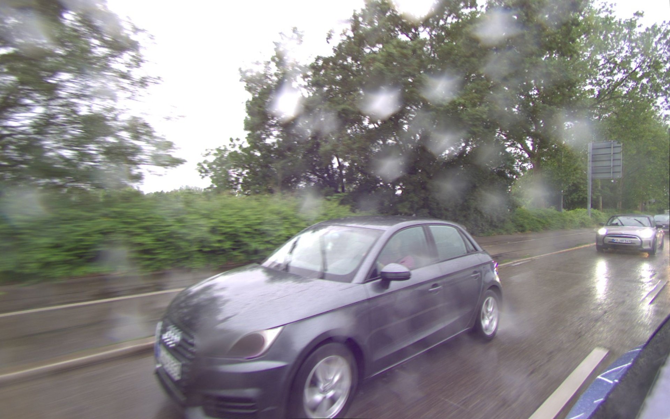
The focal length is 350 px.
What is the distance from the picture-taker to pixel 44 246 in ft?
20.1

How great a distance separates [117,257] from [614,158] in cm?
4029

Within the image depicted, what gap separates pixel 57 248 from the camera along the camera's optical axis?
20.8 ft

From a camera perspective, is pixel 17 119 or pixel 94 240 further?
pixel 17 119

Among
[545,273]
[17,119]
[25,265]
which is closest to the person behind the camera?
[25,265]

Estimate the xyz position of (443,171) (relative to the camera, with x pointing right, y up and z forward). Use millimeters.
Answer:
(5051, 1448, 15461)

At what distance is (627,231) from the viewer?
12438 mm

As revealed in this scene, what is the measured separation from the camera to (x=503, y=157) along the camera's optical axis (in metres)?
19.2

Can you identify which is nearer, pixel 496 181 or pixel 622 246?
pixel 622 246

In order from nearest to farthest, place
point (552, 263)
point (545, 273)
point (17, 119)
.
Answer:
point (545, 273) → point (552, 263) → point (17, 119)

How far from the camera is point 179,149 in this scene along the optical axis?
939 centimetres

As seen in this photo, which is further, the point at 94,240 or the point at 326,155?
the point at 326,155

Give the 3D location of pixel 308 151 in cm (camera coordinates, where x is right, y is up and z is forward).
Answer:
(-105, 247, 1628)

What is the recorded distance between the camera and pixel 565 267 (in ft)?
29.1

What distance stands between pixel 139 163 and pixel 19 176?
248 cm

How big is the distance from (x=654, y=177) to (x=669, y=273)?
7372cm

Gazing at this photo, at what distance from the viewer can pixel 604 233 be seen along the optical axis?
12944 millimetres

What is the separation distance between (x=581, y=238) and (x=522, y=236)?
9.58 ft

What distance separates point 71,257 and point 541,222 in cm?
2440

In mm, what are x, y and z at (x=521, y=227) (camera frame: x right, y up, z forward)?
(11507, -1279, 20883)

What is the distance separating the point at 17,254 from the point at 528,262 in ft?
38.2

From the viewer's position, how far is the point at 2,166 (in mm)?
8142

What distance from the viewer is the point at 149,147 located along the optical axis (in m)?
9.03
